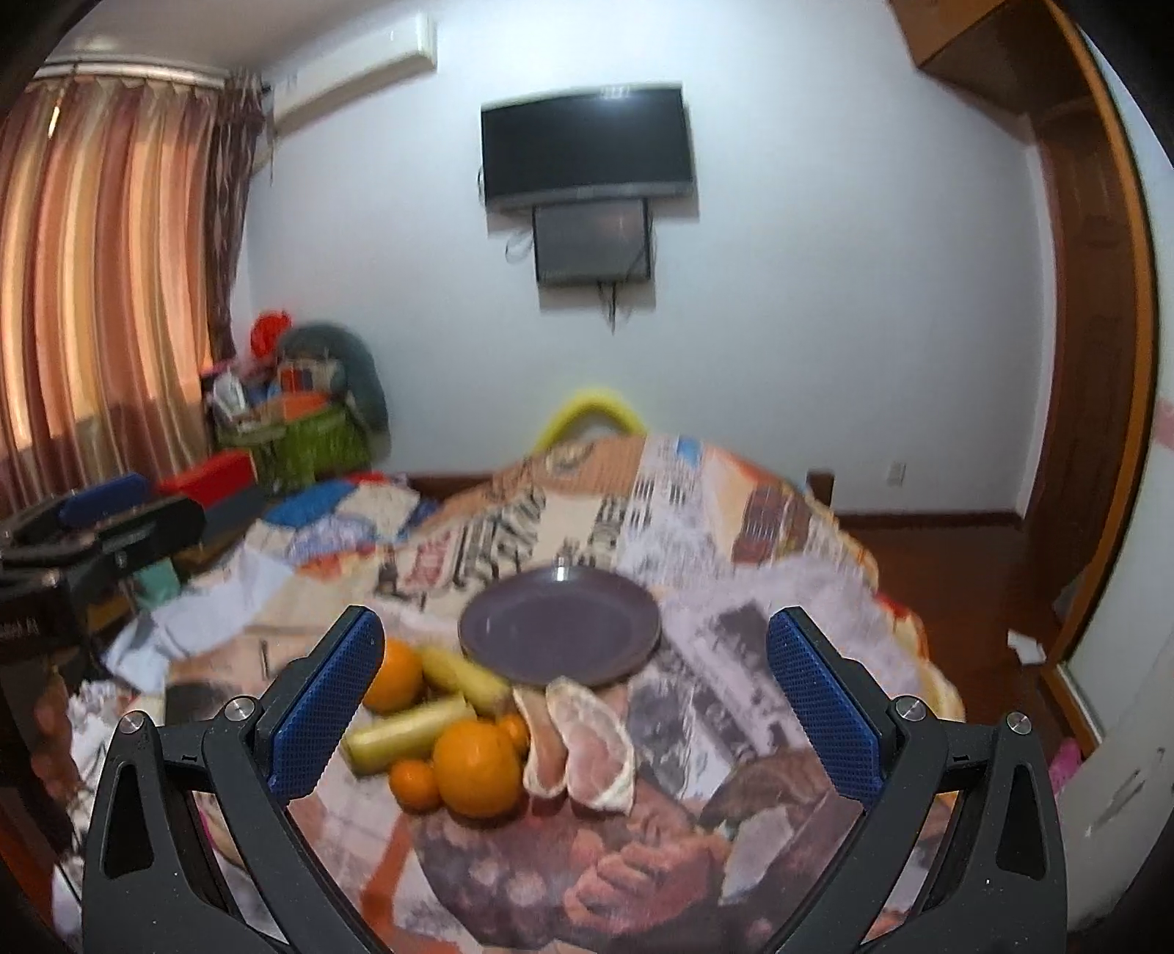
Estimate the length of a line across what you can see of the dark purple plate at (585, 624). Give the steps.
Physical span ≈ 19.3 cm
Edge pixels: (459, 625), (660, 625)
Span in the image = 660 - 459 = 201 px
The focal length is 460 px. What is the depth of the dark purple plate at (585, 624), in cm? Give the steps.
Depth = focal length × physical span / span in the image = 460 × 19.3 / 201 = 44.2 cm
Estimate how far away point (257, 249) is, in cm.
163.1
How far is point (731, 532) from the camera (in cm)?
61.2
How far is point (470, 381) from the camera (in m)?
1.720
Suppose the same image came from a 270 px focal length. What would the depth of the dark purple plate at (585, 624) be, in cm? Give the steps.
Depth = focal length × physical span / span in the image = 270 × 19.3 / 201 = 25.9 cm
